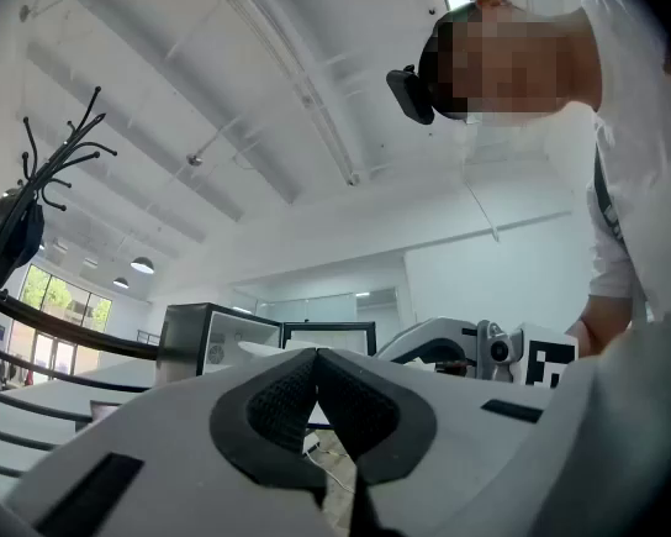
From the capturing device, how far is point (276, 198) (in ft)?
11.857

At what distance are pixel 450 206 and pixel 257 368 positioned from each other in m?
2.965

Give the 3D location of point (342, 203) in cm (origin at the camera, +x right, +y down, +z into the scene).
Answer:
(13.0, -114.3, 314.8)

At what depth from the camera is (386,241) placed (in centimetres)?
257.7

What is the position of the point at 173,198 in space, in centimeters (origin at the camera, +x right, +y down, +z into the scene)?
(-371.4, -161.8, 320.7)

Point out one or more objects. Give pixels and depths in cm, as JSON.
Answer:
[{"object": "dark-framed cabinet", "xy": [207, 338], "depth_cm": 54.6}]

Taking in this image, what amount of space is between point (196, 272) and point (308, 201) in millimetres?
3577

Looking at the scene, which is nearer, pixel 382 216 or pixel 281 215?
pixel 382 216

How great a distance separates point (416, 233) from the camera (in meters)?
2.435

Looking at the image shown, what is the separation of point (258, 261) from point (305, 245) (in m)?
1.101

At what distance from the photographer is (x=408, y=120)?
2226 mm

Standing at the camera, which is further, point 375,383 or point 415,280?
point 415,280

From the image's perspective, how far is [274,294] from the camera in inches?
171.95

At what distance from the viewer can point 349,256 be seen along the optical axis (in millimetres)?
2733

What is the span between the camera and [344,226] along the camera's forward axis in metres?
2.945

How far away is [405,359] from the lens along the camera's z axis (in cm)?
15.3

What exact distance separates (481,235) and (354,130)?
228.9 centimetres

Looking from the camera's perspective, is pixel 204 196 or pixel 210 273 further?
pixel 210 273
